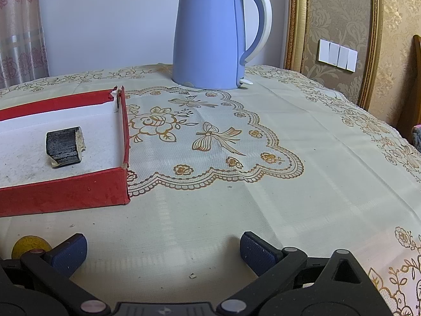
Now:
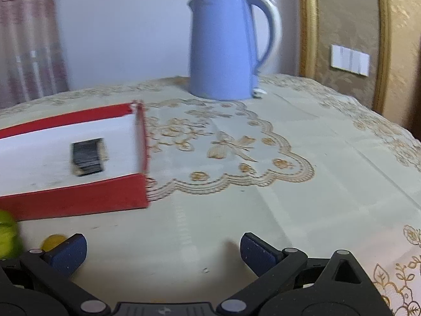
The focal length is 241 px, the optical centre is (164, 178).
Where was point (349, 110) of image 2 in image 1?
[336, 105]
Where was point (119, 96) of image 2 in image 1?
[99, 82]
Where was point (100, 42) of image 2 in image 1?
[82, 28]
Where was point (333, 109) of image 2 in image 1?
[321, 104]
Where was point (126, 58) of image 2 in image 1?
[108, 44]
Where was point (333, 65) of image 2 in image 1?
[320, 59]
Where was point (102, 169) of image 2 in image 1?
[79, 161]
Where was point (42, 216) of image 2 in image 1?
[15, 213]
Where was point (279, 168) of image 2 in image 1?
[267, 163]
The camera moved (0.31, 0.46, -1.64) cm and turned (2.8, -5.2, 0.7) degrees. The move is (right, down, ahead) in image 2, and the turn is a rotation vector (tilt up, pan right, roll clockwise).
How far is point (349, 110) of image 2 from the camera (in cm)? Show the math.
In image 1: (336, 105)
Lens distortion: too large to triangulate
Depth by eye ≈ 40.7 cm
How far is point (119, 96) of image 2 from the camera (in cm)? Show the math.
In image 1: (99, 82)
Lens distortion: too large to triangulate
Depth by eye ≈ 51.2 cm
